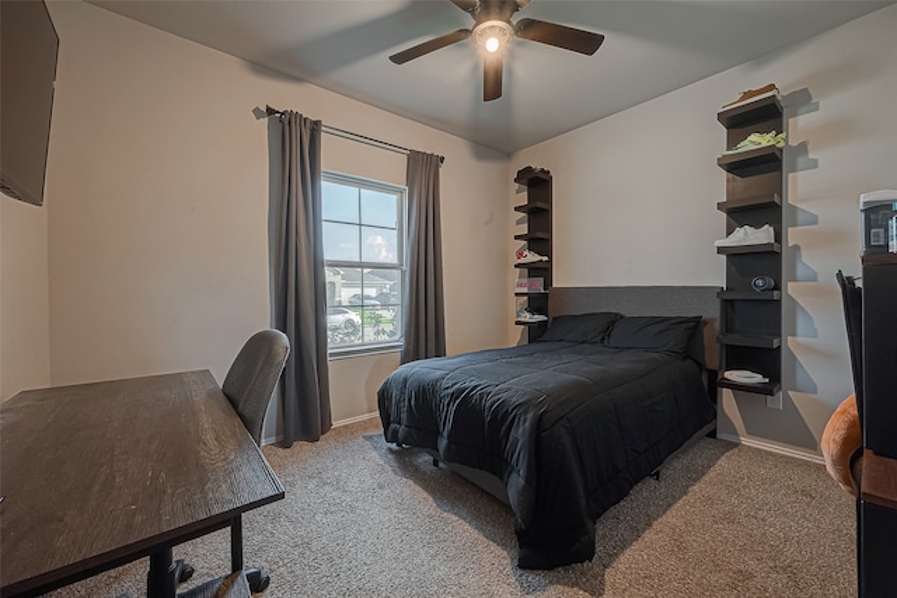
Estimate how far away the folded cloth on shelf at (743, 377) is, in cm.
248.8
